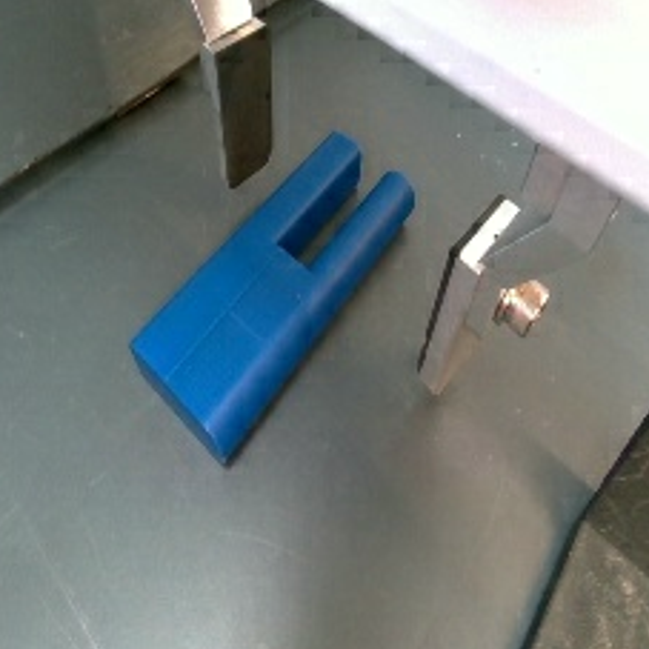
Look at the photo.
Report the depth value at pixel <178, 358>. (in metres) It's about 0.126 m away.
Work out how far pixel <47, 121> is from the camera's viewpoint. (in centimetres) I'd say 17.5 cm.
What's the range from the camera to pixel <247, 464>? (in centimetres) I'd say 12.9 cm.
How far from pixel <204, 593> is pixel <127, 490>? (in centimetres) 3.2 cm or so.
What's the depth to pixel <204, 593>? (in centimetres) 11.3 cm from the camera.
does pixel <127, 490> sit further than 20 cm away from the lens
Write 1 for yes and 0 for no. 0
